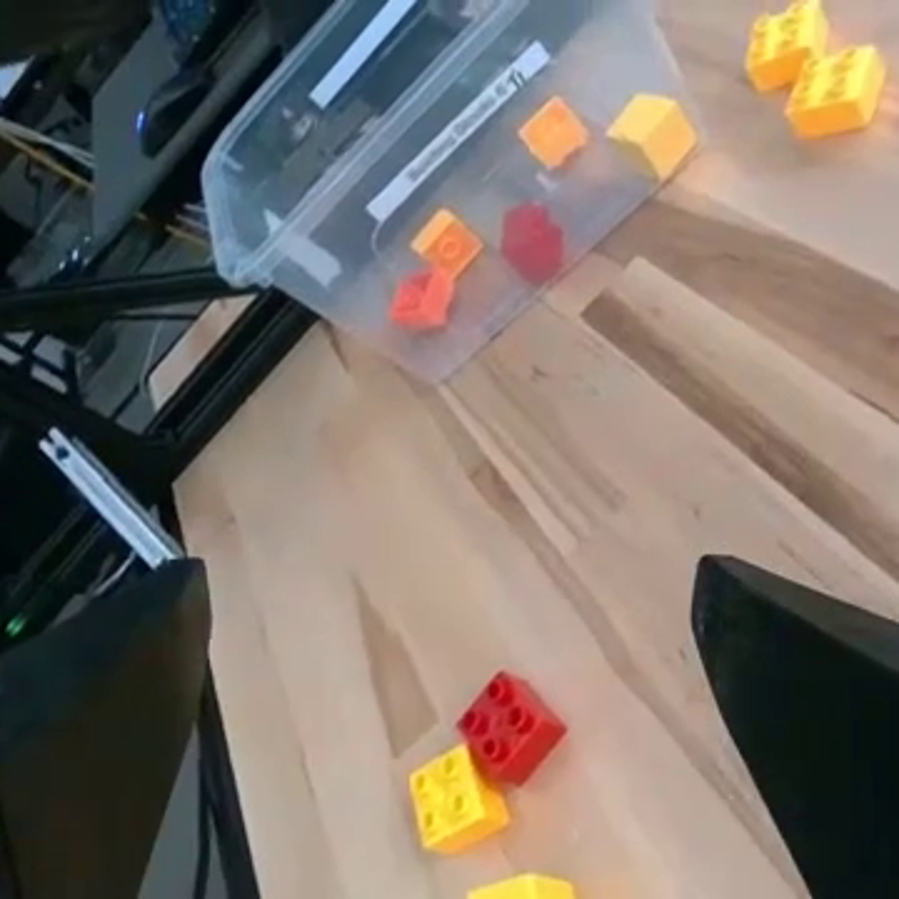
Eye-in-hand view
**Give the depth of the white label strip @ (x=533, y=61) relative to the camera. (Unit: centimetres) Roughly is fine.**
37 centimetres, roughly.

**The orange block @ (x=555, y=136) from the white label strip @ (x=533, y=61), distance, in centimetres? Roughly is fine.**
That's roughly 4 centimetres.

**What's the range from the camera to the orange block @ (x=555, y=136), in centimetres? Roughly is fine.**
The depth is 40 centimetres.

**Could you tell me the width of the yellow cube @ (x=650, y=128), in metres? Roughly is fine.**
0.03 metres

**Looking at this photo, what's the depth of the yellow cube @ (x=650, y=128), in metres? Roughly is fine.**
Its depth is about 0.42 metres.

